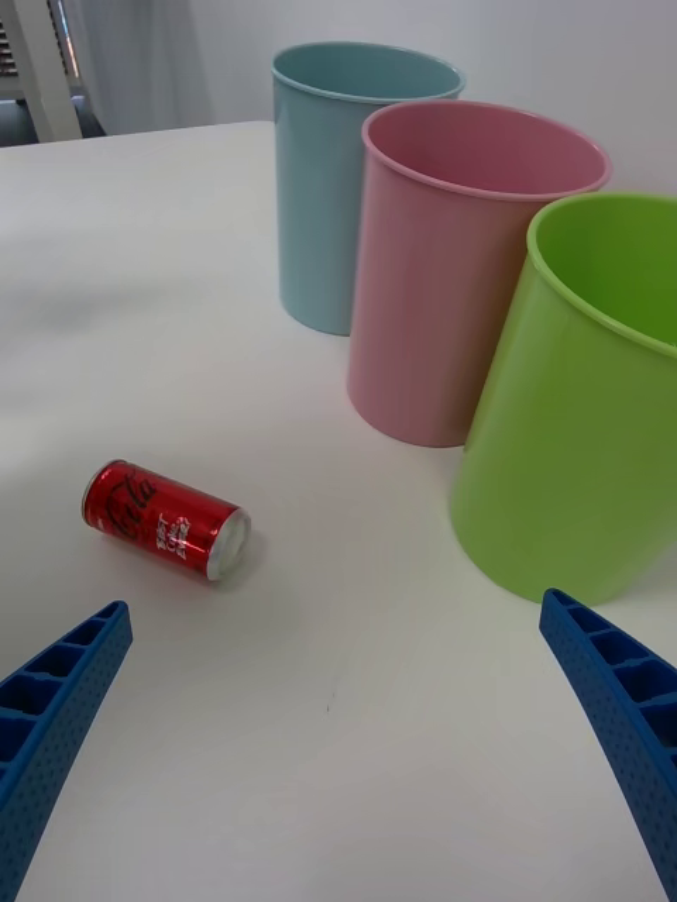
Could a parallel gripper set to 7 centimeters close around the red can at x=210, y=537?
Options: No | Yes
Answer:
Yes
